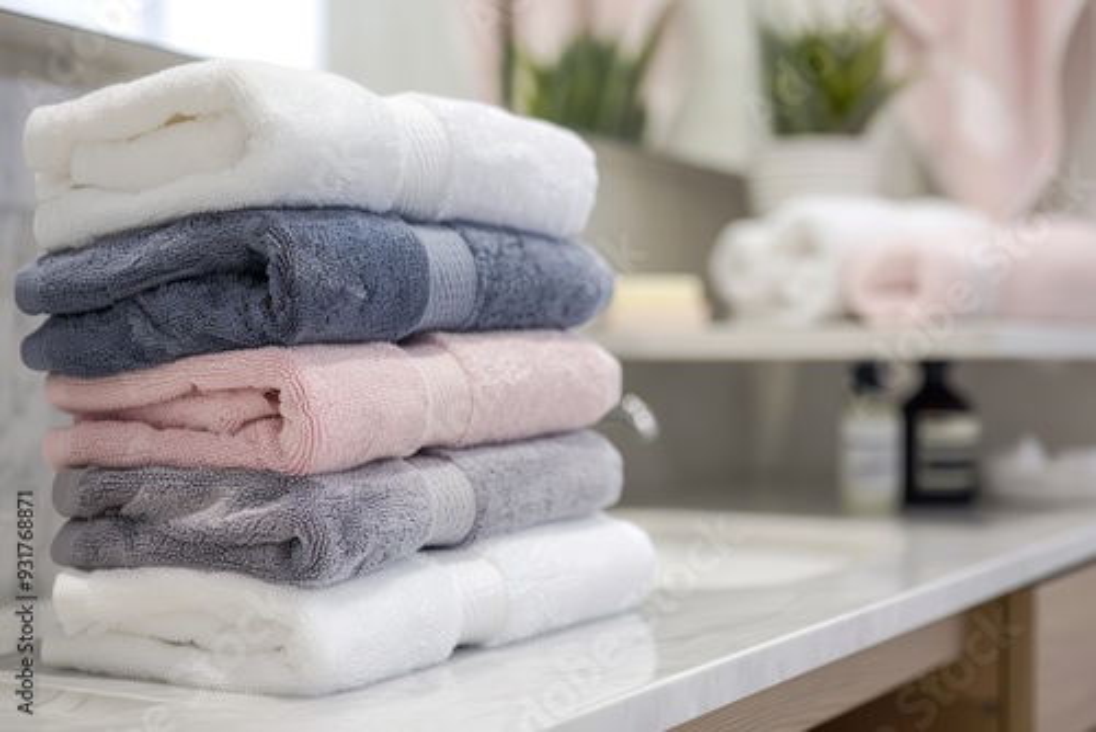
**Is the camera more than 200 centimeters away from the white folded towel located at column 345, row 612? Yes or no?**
no

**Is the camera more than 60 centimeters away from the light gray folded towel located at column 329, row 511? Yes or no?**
yes

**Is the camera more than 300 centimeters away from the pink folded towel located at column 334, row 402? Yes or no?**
no

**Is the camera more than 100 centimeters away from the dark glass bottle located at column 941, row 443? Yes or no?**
yes

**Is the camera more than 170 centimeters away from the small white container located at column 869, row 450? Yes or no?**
yes

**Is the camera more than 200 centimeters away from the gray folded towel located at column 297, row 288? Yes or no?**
no

